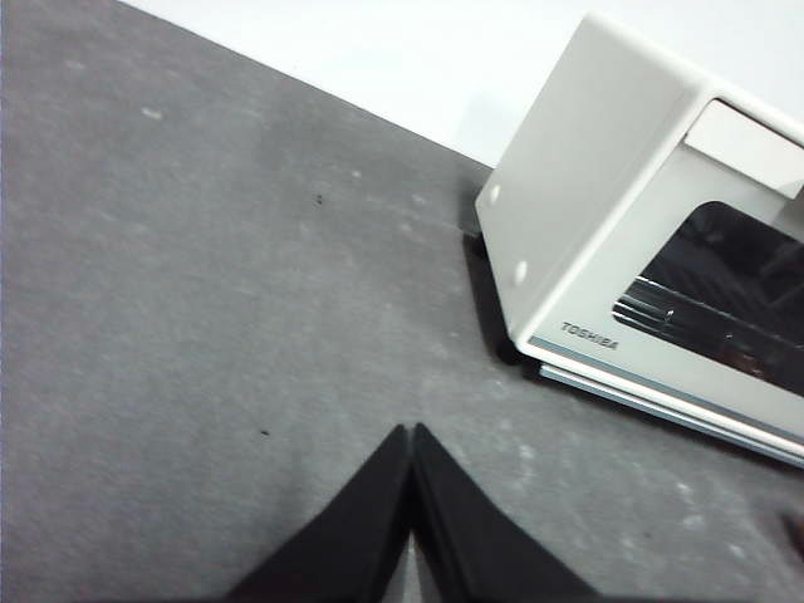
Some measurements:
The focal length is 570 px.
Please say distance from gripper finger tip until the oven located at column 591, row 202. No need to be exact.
25 centimeters
